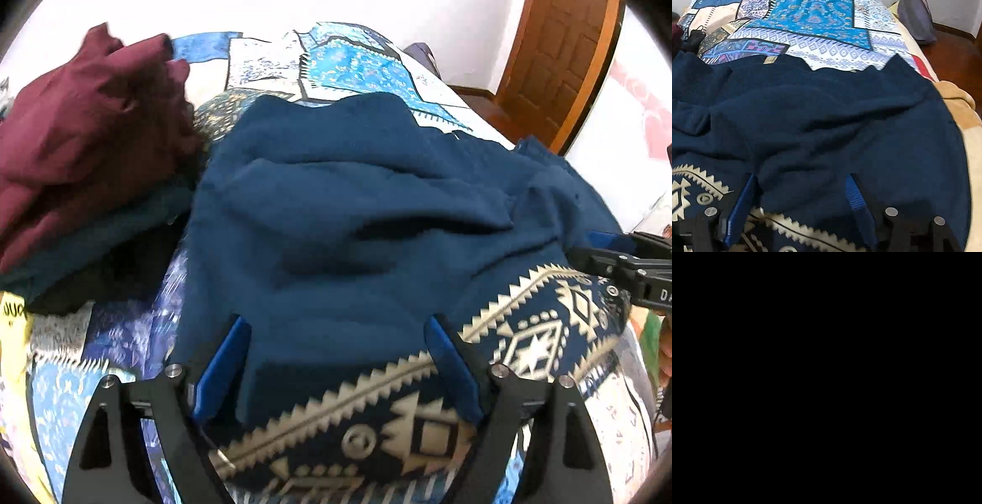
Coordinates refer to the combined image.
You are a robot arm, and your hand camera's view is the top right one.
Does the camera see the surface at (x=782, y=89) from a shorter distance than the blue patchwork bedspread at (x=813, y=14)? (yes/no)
Yes.

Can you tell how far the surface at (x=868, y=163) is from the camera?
Its depth is about 12.9 centimetres.

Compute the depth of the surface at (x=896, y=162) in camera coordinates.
I'd estimate 12.6 centimetres.

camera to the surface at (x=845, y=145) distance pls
The depth is 13.6 centimetres.

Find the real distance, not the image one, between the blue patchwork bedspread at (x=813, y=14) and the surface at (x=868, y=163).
Straight line: 39.8 centimetres.

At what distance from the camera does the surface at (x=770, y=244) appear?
Maybe 8.7 centimetres.

